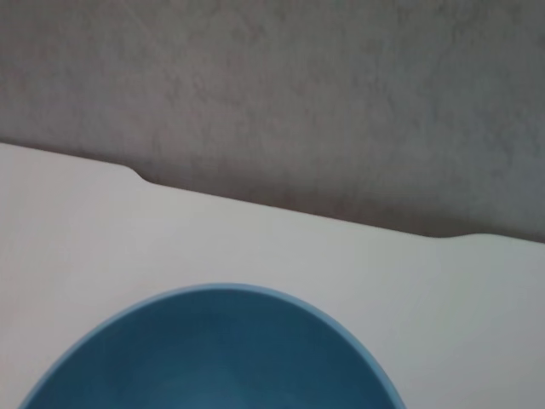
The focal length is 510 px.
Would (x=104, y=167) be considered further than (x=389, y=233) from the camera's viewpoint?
Yes

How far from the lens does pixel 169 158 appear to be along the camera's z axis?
612 millimetres

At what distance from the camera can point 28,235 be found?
51.8cm

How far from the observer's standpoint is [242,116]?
0.537 m

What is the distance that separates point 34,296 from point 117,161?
0.249 metres

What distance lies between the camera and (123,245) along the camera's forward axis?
500 mm

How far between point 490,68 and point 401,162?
11.5 centimetres

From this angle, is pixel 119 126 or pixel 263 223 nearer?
pixel 263 223

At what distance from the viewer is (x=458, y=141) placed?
46.5cm

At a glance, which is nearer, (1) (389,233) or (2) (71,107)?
(1) (389,233)

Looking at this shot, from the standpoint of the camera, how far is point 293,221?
52.6 centimetres

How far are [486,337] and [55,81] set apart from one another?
1.763ft

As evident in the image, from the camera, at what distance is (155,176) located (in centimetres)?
63.8

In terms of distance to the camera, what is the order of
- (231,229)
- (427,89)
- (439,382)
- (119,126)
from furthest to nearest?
(119,126)
(231,229)
(427,89)
(439,382)

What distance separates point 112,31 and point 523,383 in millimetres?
495

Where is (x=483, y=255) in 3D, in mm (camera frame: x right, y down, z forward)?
(187, 45, 475)

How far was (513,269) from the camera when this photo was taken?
0.459 metres

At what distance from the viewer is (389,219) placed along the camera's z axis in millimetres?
538

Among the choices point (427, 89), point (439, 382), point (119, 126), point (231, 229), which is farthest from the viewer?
point (119, 126)

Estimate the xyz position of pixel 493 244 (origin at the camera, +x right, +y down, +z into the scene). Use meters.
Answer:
(0.202, 0.036, 0.488)

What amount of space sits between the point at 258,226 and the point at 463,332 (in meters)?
0.218

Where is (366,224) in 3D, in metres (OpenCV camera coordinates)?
(0.095, 0.020, 0.553)

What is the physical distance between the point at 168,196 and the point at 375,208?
8.93 inches
